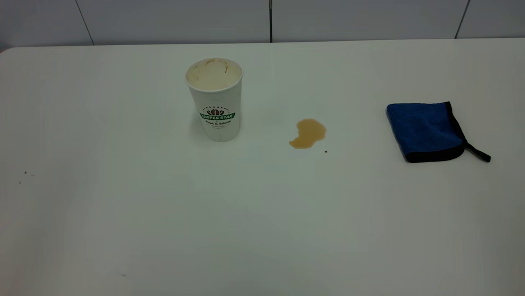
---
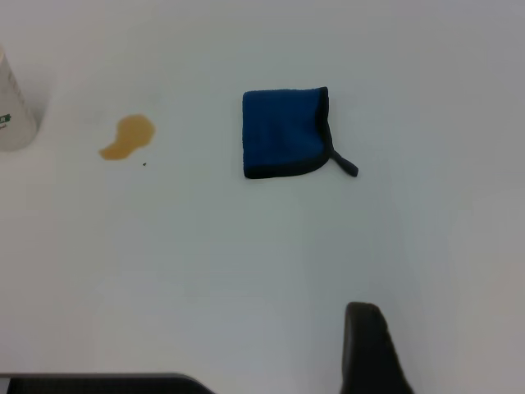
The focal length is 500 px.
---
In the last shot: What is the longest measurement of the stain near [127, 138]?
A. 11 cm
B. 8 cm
B
